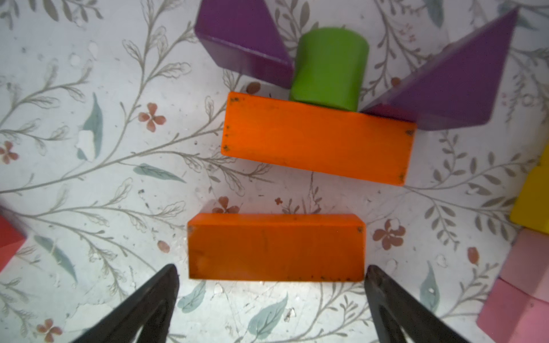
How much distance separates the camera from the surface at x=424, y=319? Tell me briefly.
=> Relative to the camera, the surface at x=424, y=319 sits at a depth of 2.5 in.
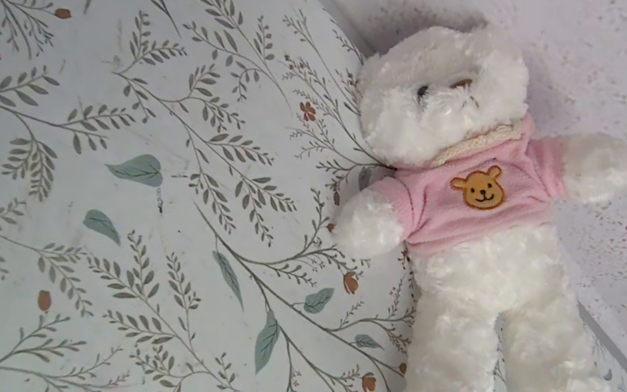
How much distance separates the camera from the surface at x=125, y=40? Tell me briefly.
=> Relative to the camera, the surface at x=125, y=40 sits at a depth of 13.1 in.
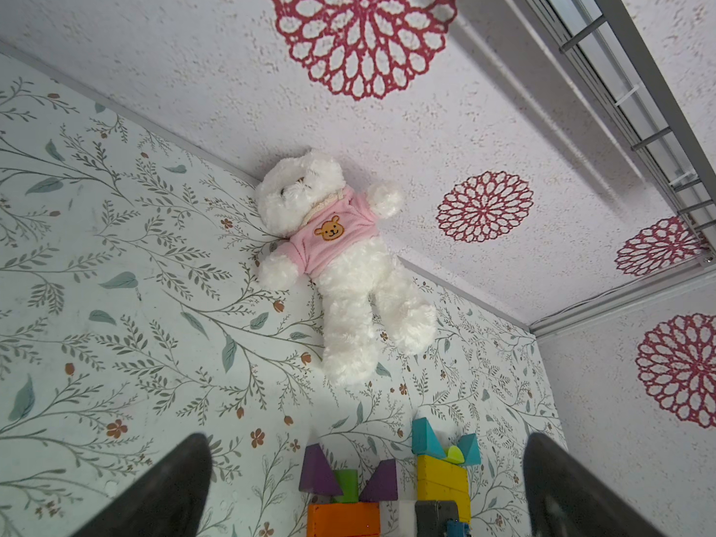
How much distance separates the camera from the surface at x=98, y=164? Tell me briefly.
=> Relative to the camera, the surface at x=98, y=164 sits at a depth of 15.1 in.
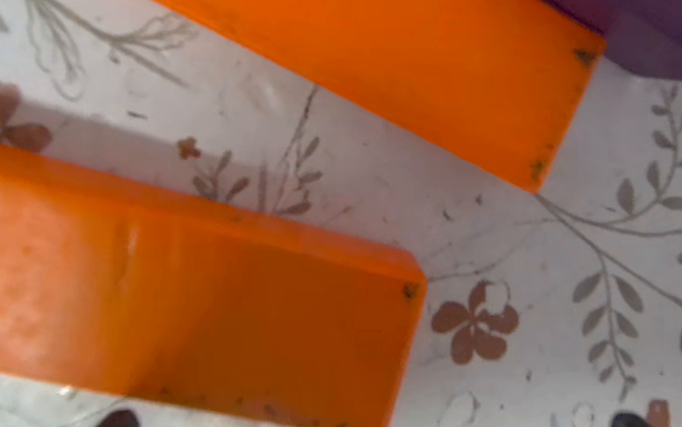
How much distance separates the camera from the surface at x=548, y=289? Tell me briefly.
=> Relative to the camera, the surface at x=548, y=289 sits at a depth of 4.8 in.
